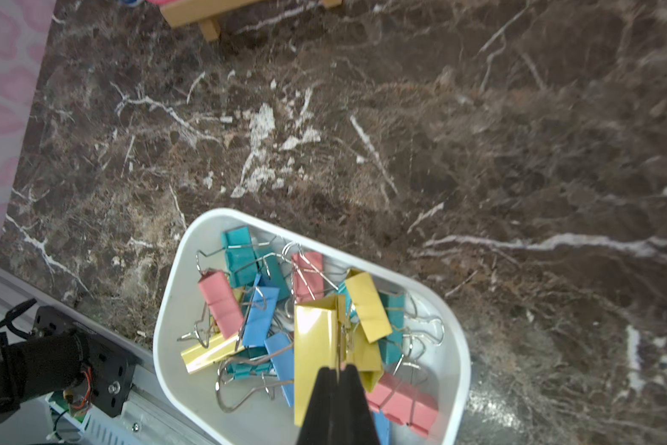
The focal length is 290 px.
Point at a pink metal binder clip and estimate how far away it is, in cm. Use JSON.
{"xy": [214, 286], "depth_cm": 22.4}
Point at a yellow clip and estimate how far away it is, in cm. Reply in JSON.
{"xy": [362, 288], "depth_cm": 21.5}
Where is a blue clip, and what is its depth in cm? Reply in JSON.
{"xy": [277, 341], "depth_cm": 23.4}
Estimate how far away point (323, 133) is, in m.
0.289
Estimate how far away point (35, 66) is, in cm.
50.9
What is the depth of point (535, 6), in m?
0.233
